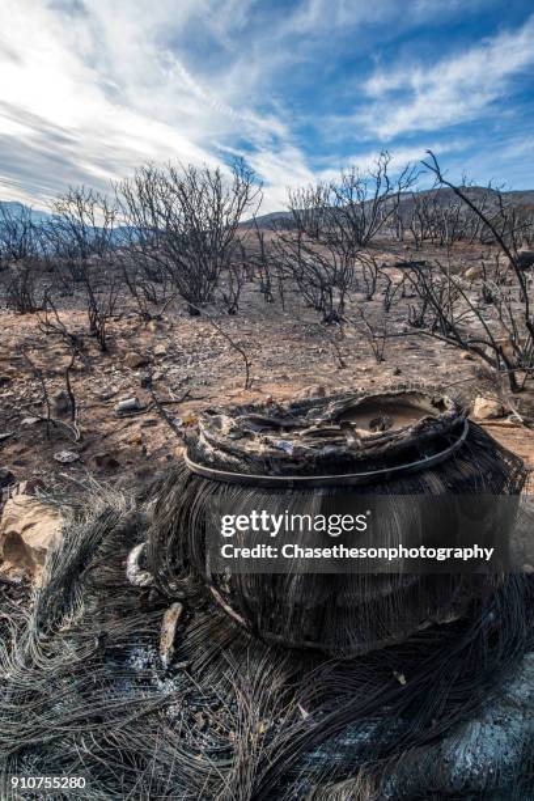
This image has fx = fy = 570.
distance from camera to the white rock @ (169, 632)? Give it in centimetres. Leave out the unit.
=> 103.4
